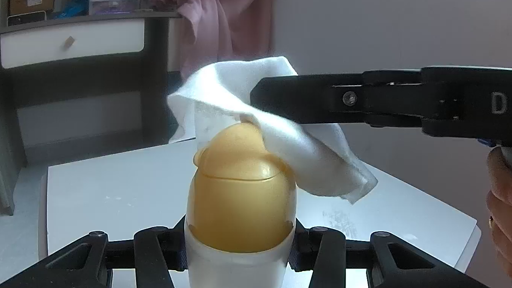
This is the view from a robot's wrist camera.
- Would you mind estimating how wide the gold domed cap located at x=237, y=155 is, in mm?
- 22 mm
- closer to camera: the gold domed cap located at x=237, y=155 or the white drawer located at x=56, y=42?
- the gold domed cap
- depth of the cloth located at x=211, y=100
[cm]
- 11.2 cm
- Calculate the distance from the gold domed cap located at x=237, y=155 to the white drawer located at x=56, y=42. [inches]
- 39.3 in
